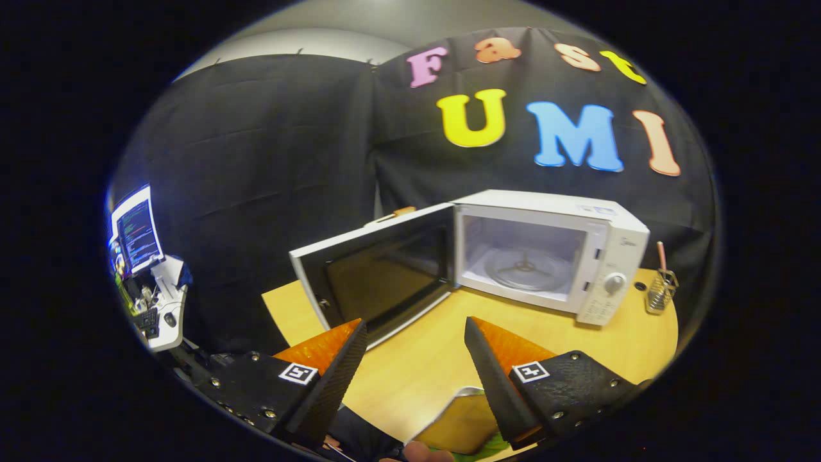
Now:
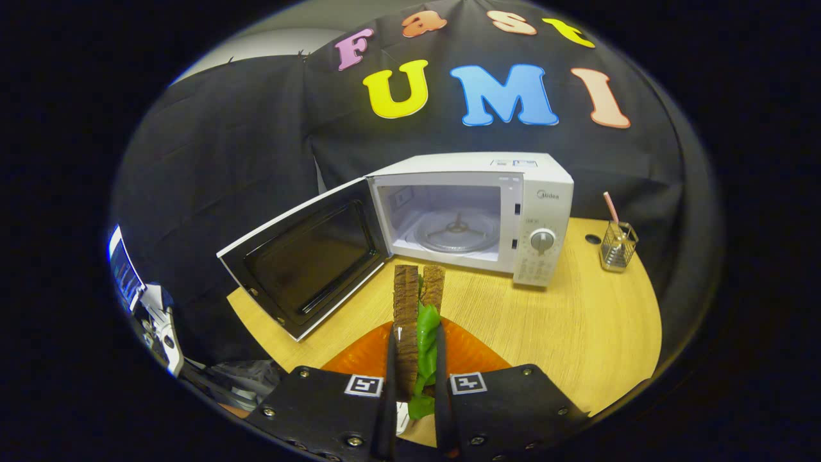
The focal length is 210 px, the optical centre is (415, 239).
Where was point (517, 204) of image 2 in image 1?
[598, 249]
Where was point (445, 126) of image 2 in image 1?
[516, 162]
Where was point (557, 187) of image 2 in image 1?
[636, 236]
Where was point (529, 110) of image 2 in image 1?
[597, 154]
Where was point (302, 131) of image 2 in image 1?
[368, 144]
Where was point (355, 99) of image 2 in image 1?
[426, 120]
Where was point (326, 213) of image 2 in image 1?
[410, 234]
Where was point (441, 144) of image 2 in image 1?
[511, 180]
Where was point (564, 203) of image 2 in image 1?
[638, 250]
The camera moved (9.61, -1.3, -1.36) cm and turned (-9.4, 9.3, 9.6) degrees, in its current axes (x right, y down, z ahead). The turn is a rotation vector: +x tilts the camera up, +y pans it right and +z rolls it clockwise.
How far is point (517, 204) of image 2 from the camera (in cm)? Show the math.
In image 1: (598, 249)
Lens distortion: too large to triangulate
Estimated depth ≈ 30.6 cm
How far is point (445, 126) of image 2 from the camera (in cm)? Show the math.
In image 1: (516, 162)
Lens distortion: too large to triangulate
Estimated depth ≈ 66.7 cm
